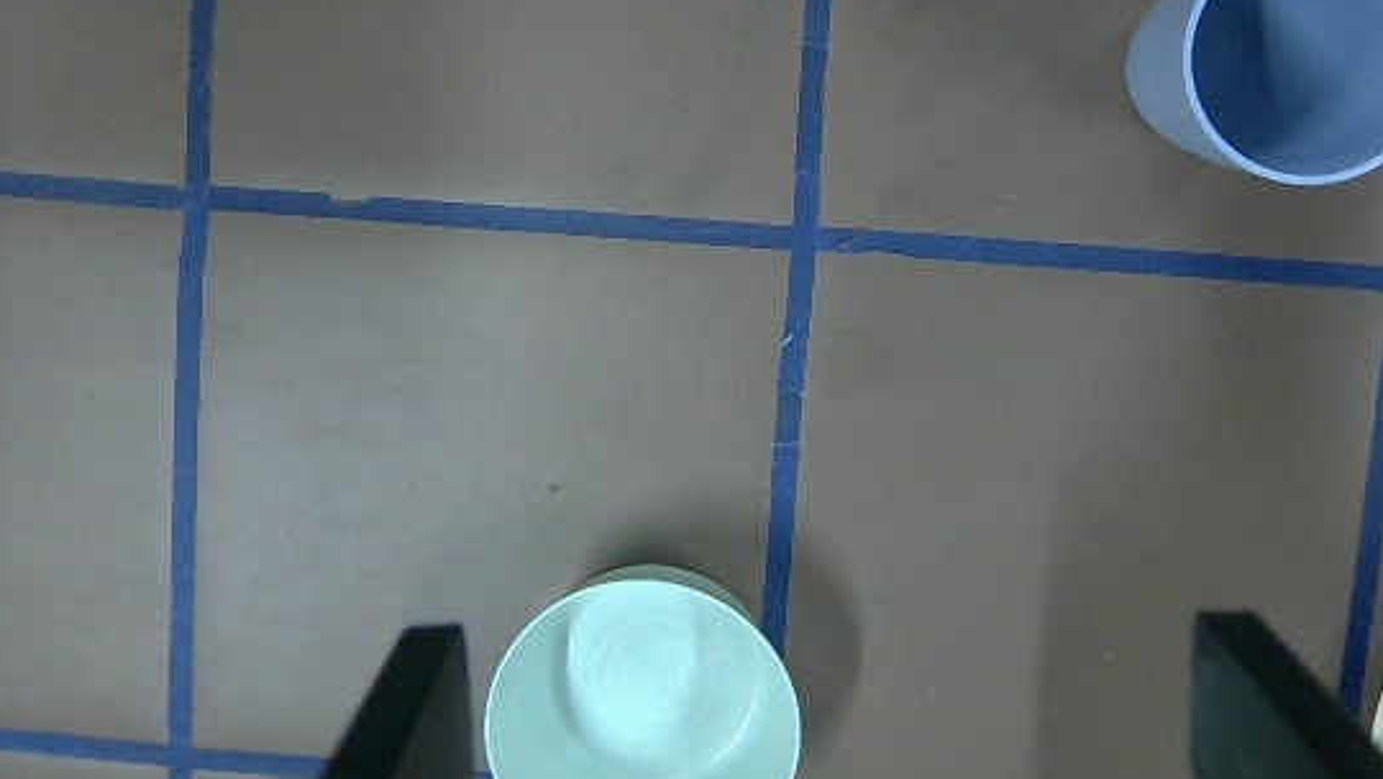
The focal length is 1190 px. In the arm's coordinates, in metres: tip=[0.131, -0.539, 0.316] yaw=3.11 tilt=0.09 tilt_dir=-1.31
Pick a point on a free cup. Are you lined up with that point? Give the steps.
Free cup: at (1289, 62)
Going straight down, the gripper lands at: (790, 338)
Gap right in the image ≈ 0.188 m
Gap up in the image ≈ 0.102 m
Image right, in the arm's axes = (cos(yaw), sin(yaw)) = (cos(3.11), sin(3.11)) = (-1.000, 0.032)
Image up, in the arm's axes = (-sin(yaw), cos(yaw)) = (-0.032, -1.000)
Move = gap right × image right + gap up × image up = 0.188 × (-1.000, 0.032) + 0.102 × (-0.032, -1.000) = (-0.191, -0.096) m
Goal = tip + move = (0.131, -0.539) + (-0.191, -0.096) = (-0.060, -0.635) m
Distance to move = √((-0.191)² + (-0.096)²) = 0.214 m
Lined up (within 0.02 m)? 0.214 ≥ 0.02, so no
